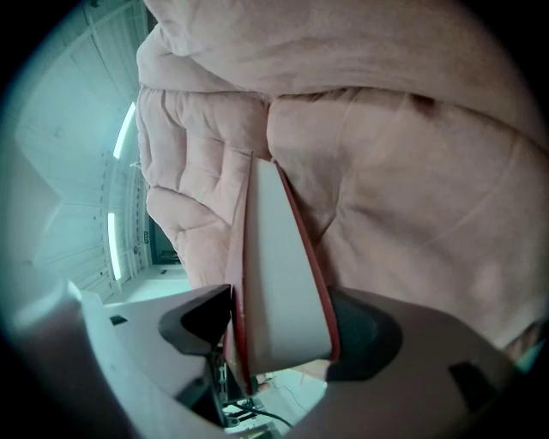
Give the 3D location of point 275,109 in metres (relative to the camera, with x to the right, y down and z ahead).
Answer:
(0.000, -0.162, 0.153)

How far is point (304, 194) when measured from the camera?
0.168 meters

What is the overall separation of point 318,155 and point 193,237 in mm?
394

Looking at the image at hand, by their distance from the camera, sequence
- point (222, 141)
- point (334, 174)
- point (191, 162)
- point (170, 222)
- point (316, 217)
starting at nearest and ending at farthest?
point (334, 174) < point (316, 217) < point (222, 141) < point (191, 162) < point (170, 222)

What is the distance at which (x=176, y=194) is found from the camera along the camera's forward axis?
404 mm

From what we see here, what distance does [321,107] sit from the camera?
0.291 feet

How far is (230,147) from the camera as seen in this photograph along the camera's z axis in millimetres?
274

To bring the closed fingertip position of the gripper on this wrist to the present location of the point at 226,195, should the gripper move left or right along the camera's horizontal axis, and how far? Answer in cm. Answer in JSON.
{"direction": "left", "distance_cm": 13.0}

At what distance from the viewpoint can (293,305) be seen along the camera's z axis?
2.61 inches

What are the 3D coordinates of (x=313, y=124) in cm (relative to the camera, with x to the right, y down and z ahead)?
(3.5, -9.2, 10.3)

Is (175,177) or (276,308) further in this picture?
(175,177)

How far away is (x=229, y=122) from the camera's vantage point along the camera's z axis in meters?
0.219

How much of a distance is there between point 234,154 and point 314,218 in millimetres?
238

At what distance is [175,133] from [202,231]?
30.8cm

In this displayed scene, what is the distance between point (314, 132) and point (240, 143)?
19.6 cm

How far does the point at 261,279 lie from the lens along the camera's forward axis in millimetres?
74

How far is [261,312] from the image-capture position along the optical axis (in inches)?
2.47

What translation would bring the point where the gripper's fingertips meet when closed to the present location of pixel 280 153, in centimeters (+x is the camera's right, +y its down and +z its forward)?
(1.3, -15.3, 6.9)

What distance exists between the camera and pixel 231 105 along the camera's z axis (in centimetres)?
19.5

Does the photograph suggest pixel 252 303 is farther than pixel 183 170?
No

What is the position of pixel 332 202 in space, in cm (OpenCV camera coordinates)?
(6.4, -2.1, 14.0)

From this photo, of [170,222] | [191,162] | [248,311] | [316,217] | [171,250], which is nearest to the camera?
[248,311]

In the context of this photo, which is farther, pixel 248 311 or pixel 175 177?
pixel 175 177

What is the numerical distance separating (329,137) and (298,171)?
70mm

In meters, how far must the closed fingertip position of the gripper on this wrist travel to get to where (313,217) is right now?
0.106

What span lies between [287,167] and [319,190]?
0.060 m

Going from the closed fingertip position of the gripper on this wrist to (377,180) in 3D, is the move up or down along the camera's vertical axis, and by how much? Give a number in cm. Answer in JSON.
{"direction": "up", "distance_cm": 7.7}
